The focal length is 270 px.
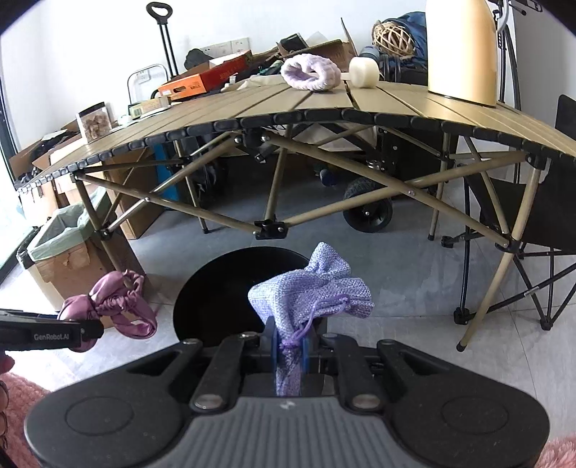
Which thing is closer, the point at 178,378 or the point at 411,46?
the point at 178,378

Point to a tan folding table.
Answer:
(324, 104)

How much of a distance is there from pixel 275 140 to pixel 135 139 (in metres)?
0.175

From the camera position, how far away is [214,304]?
448 millimetres

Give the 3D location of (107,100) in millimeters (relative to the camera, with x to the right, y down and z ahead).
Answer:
(-1160, -1010, 1176)

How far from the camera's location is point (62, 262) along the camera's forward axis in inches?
19.10

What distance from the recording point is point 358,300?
15.1 centimetres

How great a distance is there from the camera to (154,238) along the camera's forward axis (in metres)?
1.028

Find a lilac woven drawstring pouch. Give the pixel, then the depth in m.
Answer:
(313, 292), 0.146 m

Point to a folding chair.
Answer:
(533,230)

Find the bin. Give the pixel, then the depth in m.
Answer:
[216,288], 0.444 m

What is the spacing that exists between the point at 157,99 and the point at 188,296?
0.616 m

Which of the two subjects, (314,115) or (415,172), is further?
(415,172)

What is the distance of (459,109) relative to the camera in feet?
0.787

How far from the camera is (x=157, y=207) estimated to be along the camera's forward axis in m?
1.146

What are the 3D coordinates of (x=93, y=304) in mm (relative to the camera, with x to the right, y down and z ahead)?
(-192, 43, 208)

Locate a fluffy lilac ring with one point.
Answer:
(310, 74)

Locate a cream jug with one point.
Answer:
[463, 50]

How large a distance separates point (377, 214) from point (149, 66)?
142.3 cm

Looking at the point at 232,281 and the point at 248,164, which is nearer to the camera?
the point at 232,281

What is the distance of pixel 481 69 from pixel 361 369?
0.511 m

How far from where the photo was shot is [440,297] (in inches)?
25.37

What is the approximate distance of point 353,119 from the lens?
202 millimetres
